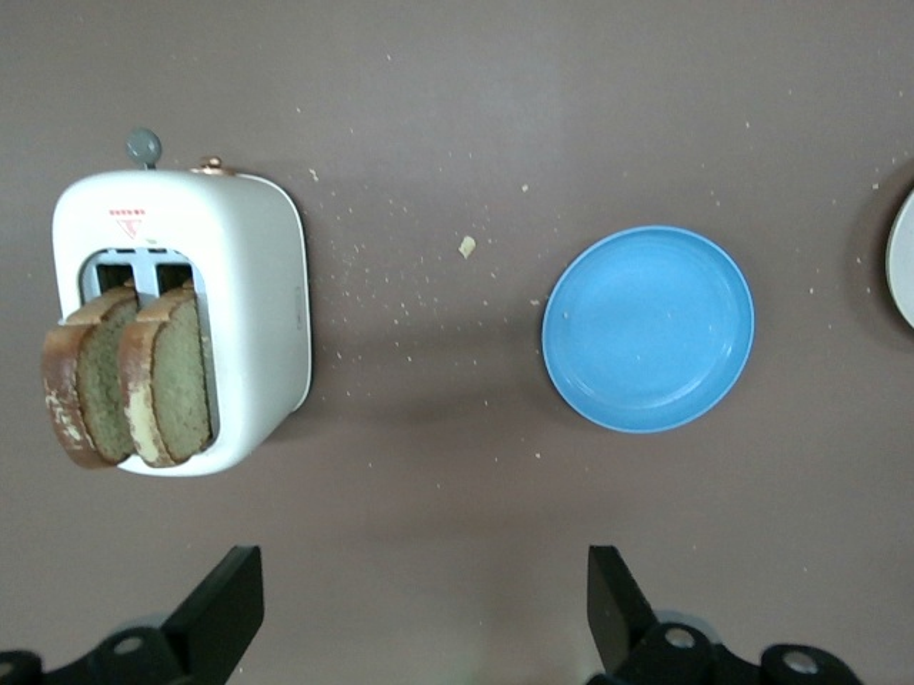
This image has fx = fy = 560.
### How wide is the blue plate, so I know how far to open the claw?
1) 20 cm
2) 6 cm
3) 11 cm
1) 20 cm

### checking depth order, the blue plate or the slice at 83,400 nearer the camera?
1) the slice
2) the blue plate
1) the slice

